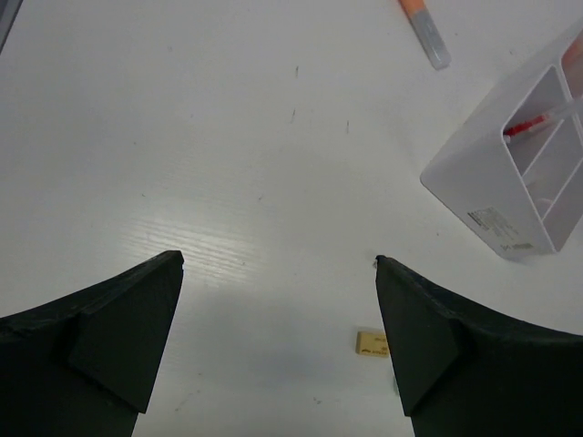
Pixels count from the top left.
How far am I from the orange marker near <422, 22>, measured at the fingertips? In inches, please. A rough figure will do. Just the number.
Answer: 17
